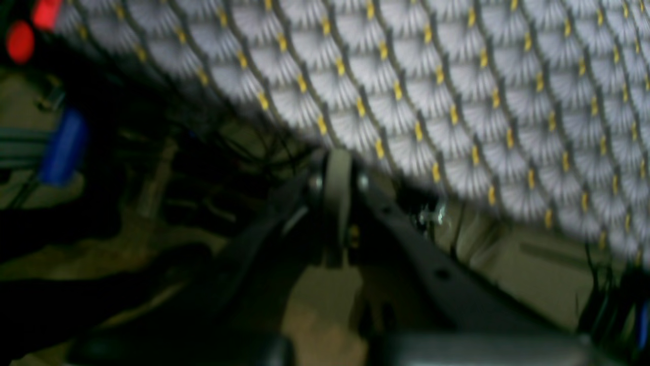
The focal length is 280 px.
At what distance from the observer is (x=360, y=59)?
0.555 feet

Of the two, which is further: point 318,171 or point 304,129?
point 304,129

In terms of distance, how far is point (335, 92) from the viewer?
169 millimetres

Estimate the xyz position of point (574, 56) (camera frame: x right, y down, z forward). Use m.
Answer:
(0.154, -0.081, 0.171)

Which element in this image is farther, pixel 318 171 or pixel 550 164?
pixel 550 164

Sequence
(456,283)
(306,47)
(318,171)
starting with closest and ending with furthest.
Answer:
1. (456,283)
2. (318,171)
3. (306,47)

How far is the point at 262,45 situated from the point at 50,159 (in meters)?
0.195

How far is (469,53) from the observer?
0.563 ft

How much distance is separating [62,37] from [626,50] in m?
0.350

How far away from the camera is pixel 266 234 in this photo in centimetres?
7.5

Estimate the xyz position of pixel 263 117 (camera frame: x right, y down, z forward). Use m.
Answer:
(-0.041, -0.042, 0.169)

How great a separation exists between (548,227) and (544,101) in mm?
81

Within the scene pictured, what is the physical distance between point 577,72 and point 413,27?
108mm

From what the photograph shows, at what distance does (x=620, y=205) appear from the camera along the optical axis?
0.178m

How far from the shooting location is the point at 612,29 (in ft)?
0.557

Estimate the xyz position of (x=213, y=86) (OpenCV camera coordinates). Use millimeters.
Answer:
(-71, -60, 167)

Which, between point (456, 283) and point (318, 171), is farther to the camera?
point (318, 171)

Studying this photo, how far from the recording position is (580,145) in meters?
0.175

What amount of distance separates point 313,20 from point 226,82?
0.064m

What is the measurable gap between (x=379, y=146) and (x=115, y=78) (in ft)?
0.583

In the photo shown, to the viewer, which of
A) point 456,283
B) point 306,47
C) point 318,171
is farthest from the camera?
point 306,47

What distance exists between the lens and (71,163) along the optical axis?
0.714 ft

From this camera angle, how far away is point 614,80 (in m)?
0.171
